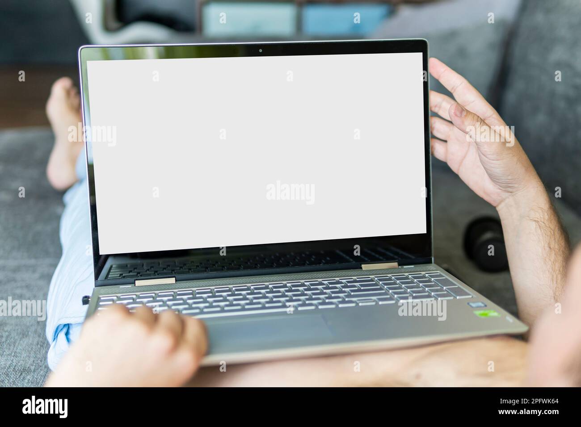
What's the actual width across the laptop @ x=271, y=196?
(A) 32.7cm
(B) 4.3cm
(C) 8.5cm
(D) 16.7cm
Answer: A
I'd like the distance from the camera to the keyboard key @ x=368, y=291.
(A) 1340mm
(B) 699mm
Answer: B
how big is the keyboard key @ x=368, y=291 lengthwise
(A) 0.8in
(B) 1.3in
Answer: B
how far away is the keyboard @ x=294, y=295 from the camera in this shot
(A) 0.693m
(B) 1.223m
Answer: A
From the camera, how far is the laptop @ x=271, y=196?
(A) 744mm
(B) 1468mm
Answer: A
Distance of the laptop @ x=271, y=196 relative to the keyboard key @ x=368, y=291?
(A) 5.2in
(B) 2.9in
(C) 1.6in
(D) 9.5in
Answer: A
